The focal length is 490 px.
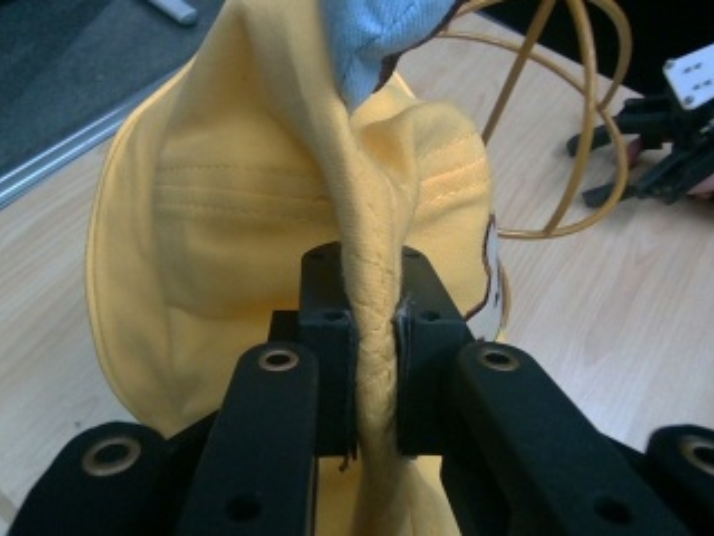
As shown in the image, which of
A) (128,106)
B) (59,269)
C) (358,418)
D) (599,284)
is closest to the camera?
(358,418)

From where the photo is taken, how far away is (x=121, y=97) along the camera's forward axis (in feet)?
4.33

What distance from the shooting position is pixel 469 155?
0.14 m

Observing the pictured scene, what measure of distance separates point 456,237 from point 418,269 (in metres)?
0.05

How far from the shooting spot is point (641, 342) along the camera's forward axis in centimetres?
43.1

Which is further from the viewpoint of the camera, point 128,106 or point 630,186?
point 128,106

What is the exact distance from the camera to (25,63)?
133.2cm

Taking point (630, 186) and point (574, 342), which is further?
point (630, 186)

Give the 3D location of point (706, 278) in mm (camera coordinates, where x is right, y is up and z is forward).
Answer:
(324, -9, 479)

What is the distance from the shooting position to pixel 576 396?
39.7 cm

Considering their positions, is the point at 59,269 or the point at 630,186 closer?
the point at 59,269

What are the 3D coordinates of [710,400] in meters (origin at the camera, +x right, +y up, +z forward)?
(0.283, -0.107, 0.413)

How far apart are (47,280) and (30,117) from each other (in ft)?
3.76

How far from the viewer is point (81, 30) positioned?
56.59 inches

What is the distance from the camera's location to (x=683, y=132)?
18.02 inches

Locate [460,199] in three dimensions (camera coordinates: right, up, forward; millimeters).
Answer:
(29, 19, 142)

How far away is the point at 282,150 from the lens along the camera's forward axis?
0.13 metres

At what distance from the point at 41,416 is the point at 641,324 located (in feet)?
1.60

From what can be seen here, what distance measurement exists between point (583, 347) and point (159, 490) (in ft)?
1.39

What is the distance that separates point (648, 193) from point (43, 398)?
535 millimetres

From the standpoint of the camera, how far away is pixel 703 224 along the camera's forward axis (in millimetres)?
514

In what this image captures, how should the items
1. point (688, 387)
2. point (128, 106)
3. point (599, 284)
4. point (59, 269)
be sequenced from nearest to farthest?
point (59, 269)
point (688, 387)
point (599, 284)
point (128, 106)
